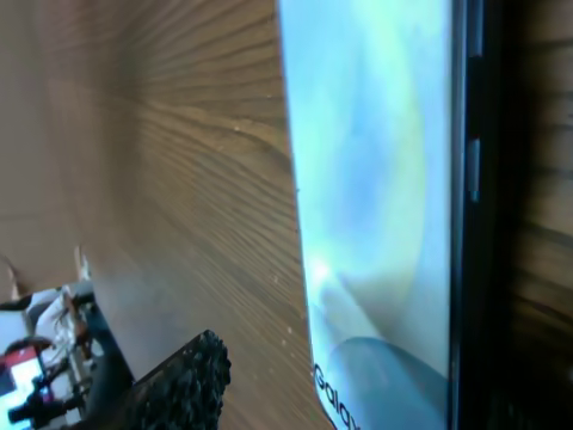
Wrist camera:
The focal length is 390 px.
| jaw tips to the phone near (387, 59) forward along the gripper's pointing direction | 0.014 metres |
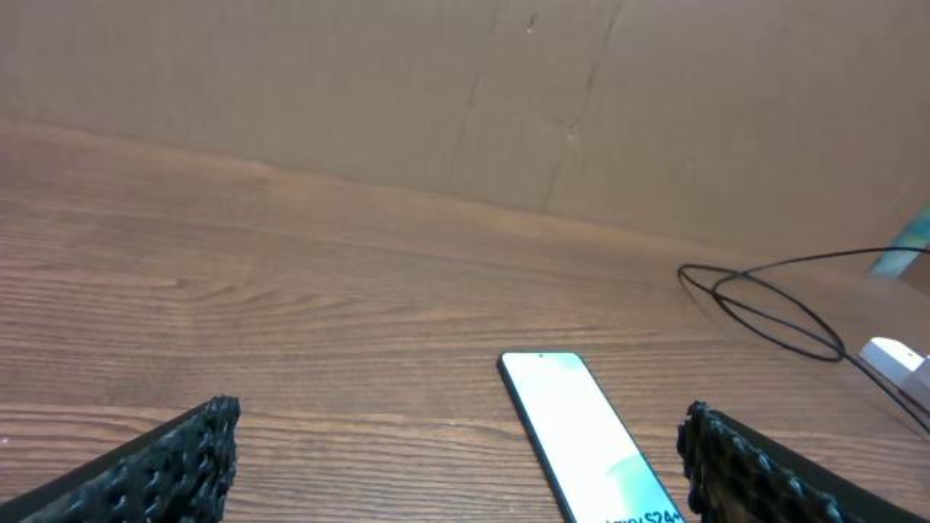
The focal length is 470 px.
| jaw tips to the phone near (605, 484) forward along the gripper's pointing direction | 0.130 metres |
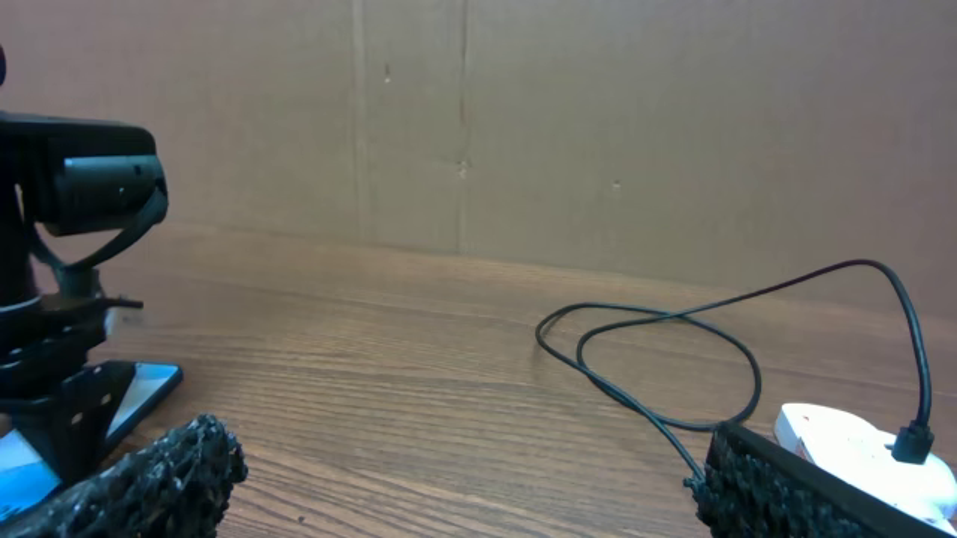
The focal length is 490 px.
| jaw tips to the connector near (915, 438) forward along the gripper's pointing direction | 0.140 metres |
